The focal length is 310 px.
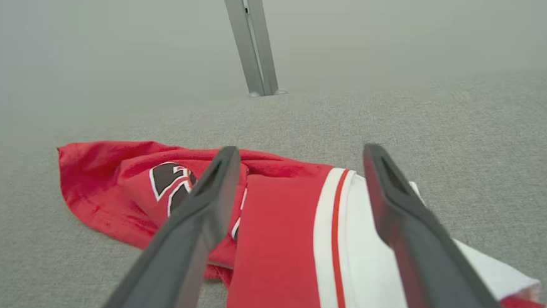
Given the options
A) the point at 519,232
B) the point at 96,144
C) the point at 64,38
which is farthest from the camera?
the point at 64,38

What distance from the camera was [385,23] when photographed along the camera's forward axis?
0.621 meters

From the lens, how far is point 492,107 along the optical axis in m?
0.315

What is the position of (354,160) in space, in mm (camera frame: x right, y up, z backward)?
(74, -6, -280)

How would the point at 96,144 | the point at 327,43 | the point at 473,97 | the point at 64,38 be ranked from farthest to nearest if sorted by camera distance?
1. the point at 64,38
2. the point at 327,43
3. the point at 473,97
4. the point at 96,144

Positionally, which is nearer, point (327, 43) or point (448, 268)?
point (448, 268)

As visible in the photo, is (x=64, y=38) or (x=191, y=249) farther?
(x=64, y=38)

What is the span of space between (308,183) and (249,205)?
4.5 cm

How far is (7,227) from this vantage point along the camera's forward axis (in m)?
0.301

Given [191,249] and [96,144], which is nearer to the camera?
[191,249]

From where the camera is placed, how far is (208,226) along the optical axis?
86mm

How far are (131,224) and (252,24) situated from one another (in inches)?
20.95

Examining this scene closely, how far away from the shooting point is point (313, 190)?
8.34 inches

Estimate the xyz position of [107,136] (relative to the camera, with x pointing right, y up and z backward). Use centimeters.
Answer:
(-21.8, 2.3, -42.0)

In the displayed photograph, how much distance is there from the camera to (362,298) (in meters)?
0.154

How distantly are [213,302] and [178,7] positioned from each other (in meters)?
0.636

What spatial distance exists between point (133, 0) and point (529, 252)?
771 mm

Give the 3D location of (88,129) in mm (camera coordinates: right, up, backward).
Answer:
(-265, 35, -456)

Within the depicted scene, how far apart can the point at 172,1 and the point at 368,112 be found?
0.528 m

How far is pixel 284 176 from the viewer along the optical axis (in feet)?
0.819

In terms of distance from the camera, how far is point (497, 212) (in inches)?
8.29

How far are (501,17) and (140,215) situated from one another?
0.733 metres

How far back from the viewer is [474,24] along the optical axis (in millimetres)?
598
